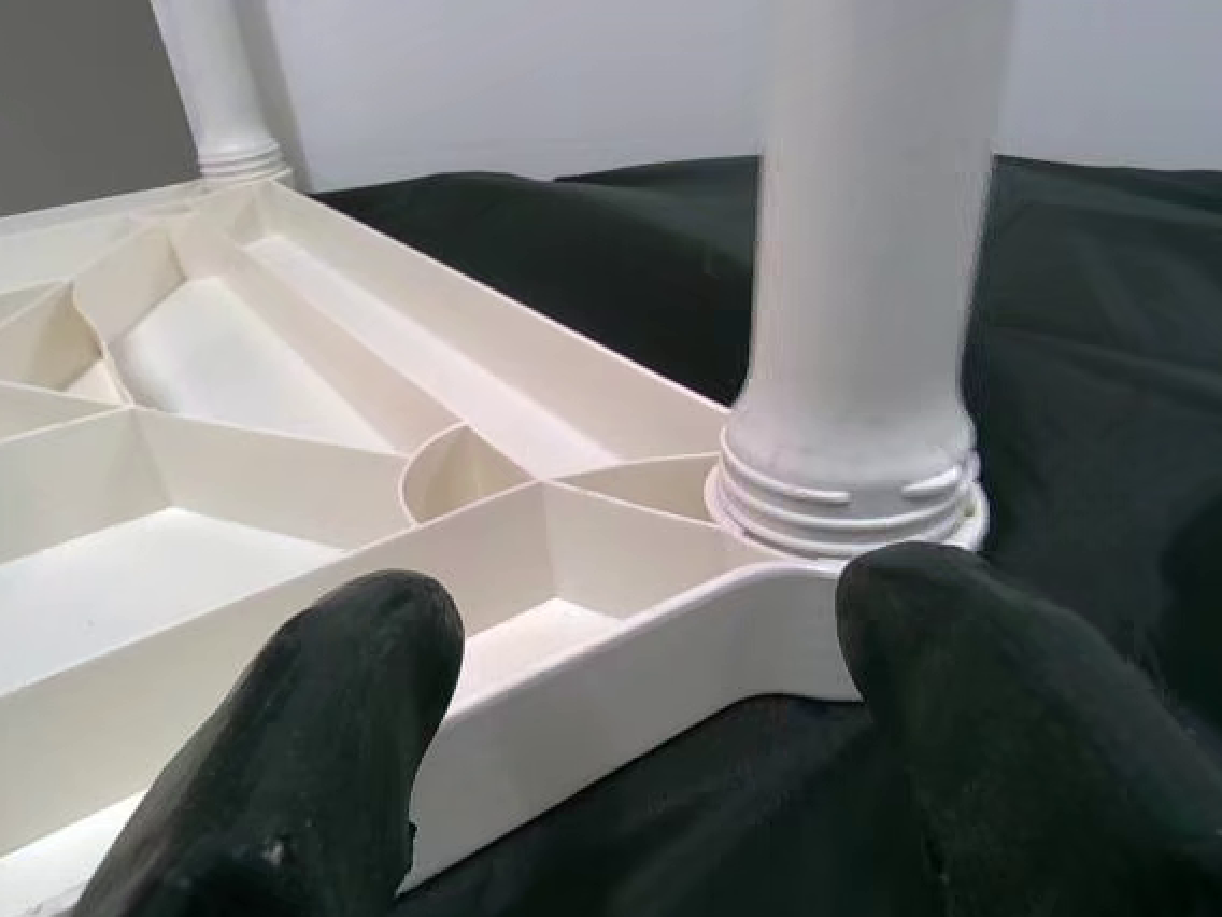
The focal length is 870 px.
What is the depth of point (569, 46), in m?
0.48
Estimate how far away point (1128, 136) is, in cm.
43.6
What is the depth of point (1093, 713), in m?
0.06
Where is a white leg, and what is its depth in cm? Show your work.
Position in the image: (216, 74)
Endpoints: (182, 99), (253, 78)
Apparent size = sqrt((253 - 182)^2 + (99 - 78)^2) = 74 px
True size ≈ 4.5 cm
Depth = focal length * true size / apparent size = 870 * 4.5 / 74 = 52.9 cm
